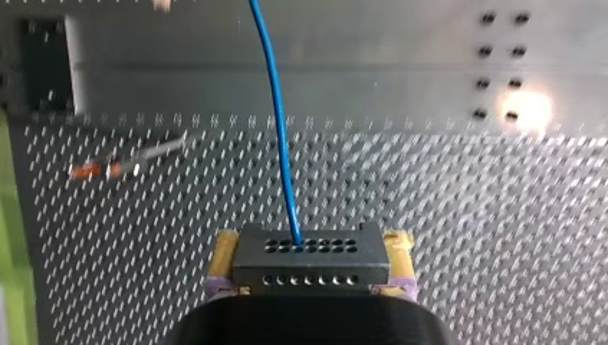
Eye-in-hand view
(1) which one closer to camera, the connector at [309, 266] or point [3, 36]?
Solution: Going with the connector at [309, 266].
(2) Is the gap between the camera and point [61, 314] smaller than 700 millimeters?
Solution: Yes.
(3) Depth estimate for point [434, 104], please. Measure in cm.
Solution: Close to 42.7 centimeters.
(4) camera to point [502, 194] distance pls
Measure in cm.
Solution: I'd say 43.8 centimeters.
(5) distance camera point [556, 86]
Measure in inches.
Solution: Close to 16.2 inches.
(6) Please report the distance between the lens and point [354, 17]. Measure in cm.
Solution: Somewhere near 41.9 centimeters.
